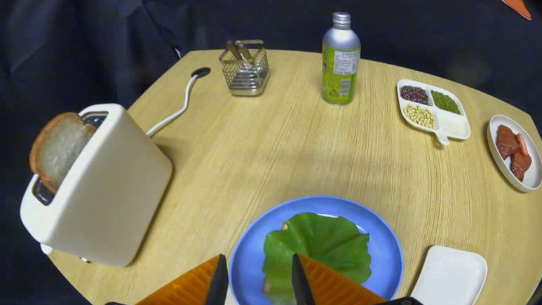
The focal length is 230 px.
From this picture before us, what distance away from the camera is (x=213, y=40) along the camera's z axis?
841 mm

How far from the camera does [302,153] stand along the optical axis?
37.2cm

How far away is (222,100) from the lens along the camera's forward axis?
0.49 meters

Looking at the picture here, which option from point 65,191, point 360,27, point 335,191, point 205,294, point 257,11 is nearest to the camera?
point 205,294

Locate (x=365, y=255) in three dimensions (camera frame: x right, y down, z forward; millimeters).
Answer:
(113, 136, 228)

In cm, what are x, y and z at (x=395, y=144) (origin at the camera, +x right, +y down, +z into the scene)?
(21.4, -1.9, 35.6)

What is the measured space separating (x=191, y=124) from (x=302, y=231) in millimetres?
336

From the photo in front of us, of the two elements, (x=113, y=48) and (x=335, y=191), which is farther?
(x=113, y=48)

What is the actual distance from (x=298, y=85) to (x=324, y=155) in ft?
0.72

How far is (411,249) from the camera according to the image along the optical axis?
0.790 feet

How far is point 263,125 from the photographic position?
1.392ft

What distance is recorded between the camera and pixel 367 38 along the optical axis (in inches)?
21.63

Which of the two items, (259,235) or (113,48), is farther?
(113,48)

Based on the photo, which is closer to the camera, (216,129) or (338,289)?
(338,289)

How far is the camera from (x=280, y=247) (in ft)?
0.81

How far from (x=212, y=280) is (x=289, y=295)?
6.25 inches

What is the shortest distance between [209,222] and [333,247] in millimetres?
176

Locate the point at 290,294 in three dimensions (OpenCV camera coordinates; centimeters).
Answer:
(2.4, 18.0, 20.9)

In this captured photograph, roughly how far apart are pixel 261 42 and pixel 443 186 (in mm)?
467

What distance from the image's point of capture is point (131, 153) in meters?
0.27

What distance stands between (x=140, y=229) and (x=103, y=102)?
79.6 cm

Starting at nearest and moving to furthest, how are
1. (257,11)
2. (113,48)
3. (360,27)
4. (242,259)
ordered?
1. (242,259)
2. (360,27)
3. (257,11)
4. (113,48)

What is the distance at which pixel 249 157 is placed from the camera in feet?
1.25
